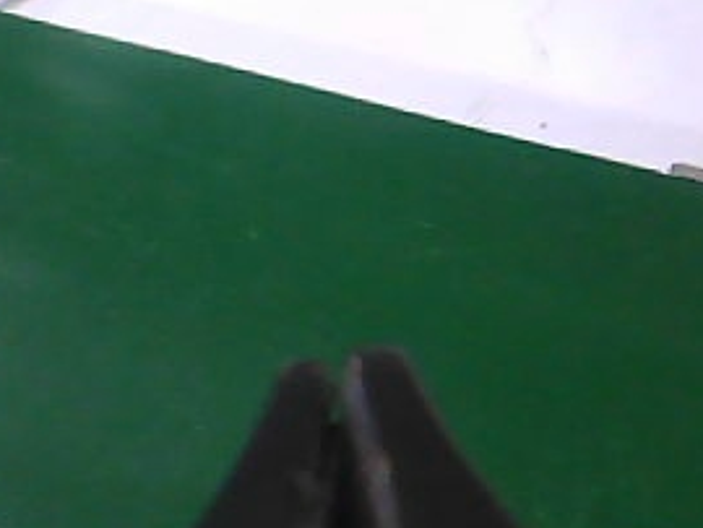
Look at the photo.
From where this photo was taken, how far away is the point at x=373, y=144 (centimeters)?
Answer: 36.3 cm
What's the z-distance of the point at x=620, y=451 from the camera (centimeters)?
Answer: 32.5 cm
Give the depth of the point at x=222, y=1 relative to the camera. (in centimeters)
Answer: 47.3 cm
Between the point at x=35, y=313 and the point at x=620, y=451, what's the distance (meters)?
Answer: 0.152 m
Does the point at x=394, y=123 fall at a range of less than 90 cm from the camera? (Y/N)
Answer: Y
